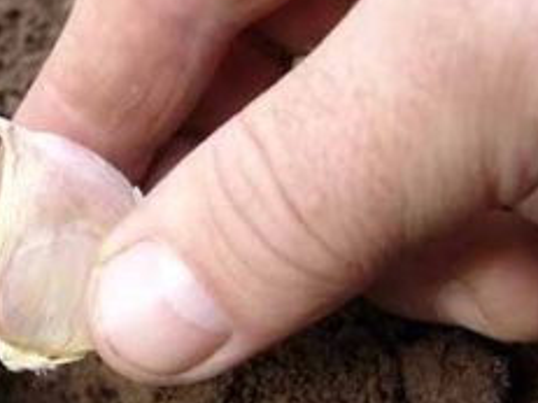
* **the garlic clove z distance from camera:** 28.7cm.
